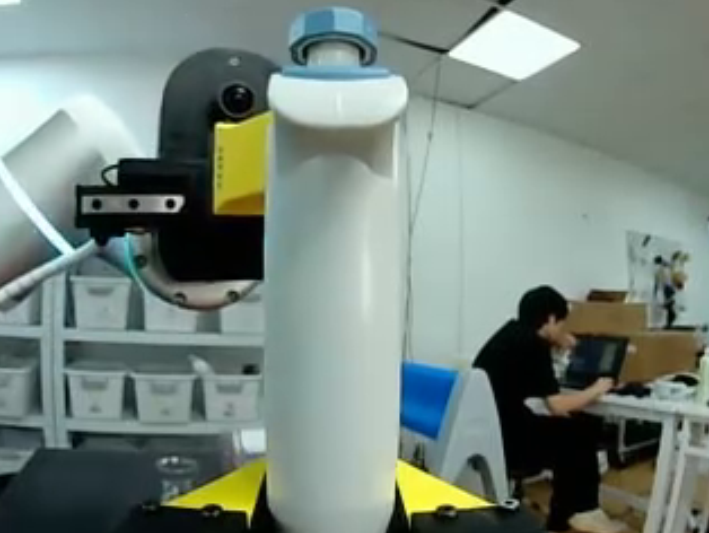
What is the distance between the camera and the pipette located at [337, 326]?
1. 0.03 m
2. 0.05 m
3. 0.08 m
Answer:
3
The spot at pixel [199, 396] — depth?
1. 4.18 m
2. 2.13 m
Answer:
2
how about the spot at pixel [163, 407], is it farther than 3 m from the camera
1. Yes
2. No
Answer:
2
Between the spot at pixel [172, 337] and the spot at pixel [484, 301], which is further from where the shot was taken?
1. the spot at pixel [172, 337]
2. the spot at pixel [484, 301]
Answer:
2
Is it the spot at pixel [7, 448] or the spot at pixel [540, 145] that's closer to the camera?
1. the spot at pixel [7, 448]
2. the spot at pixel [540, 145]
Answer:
1
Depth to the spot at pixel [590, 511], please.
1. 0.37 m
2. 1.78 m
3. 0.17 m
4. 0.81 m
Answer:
2
